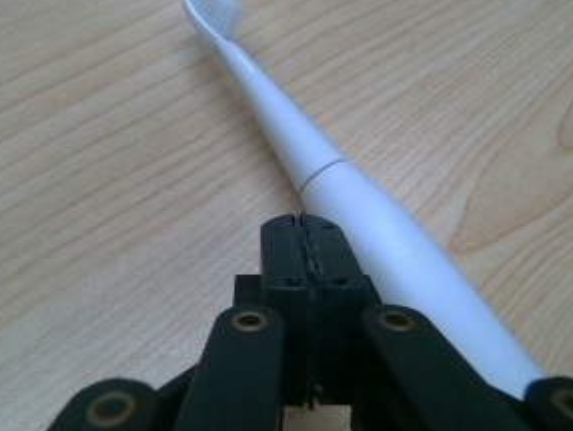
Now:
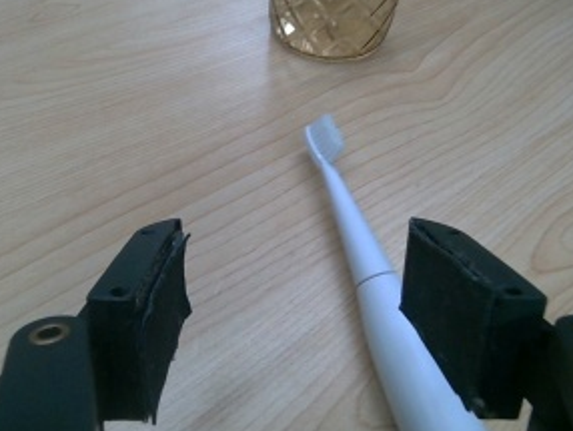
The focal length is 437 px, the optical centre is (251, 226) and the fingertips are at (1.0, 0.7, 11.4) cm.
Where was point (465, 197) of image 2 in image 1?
[472, 62]
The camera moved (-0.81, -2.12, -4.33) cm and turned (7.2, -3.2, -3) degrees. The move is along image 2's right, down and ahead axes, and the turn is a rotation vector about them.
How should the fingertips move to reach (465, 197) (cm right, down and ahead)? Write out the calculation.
Same point in image 1: (472, 62)
Lens distortion: small
With the camera's turn undone = (472, 62) rotated by (-7.2, 3.2, 3) degrees = (502, 130)
Disparity in y = 130 - 197 = -67 px
Pixels from centre = 130 - 226 = -96 px
Depth = (focal length · move down - pixels from centre · move ahead) / disparity = (437 · (-2.12) - (-96) · (-4.33)) / (-67) = (-926.44 - 415.68) / (-67) = -1342.12 / (-67) = 20.0 cm
Right of the camera = (x - centre x) · depth / focal length = (465 - 251) · 20.0 / 437 = 9.8 cm
Down from the camera = (y - centre y) · depth / focal length = (197 - 226) · 20.0 / 437 = -1.3 cm
Offset = (right, down, depth) - fingertips = (9.8, -1.3, 20.0) - (1.0, 0.7, 11.4) = (8.8, -2.0, 8.6) cm
Between the fingers? no
